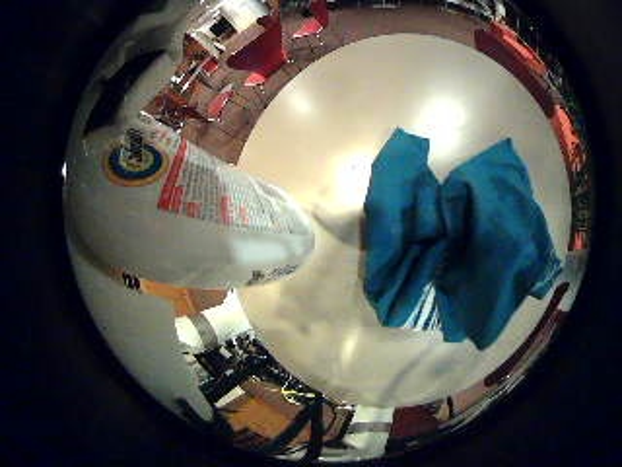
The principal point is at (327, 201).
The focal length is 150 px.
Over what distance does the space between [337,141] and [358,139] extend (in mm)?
36

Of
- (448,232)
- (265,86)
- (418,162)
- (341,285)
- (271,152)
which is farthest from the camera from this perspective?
(265,86)

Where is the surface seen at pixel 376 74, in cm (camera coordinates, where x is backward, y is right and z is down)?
(-25.8, 10.5, -26.8)

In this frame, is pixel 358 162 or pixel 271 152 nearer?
pixel 358 162

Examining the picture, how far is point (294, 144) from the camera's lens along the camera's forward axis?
0.880ft

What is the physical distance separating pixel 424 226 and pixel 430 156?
0.390ft

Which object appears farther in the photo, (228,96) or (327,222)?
(228,96)

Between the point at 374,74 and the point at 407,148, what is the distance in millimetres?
227

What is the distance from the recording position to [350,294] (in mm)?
187

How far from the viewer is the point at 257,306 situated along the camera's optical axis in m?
0.23

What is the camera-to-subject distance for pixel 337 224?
0.691 feet

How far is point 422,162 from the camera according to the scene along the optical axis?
0.544 ft

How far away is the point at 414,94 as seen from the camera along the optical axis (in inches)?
8.72

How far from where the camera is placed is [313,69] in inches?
12.40

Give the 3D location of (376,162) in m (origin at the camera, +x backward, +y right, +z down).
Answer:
(-0.183, 0.061, -0.043)

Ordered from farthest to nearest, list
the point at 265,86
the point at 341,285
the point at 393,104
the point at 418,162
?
the point at 265,86
the point at 393,104
the point at 341,285
the point at 418,162

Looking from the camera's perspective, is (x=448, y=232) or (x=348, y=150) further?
(x=348, y=150)

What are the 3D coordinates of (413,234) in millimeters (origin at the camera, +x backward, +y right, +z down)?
(-142, 90, 42)

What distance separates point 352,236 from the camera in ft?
0.66

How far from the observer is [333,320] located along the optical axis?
18.8cm

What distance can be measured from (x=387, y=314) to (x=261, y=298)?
236 millimetres

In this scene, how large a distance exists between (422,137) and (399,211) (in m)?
0.12

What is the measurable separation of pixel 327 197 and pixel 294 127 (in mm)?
167
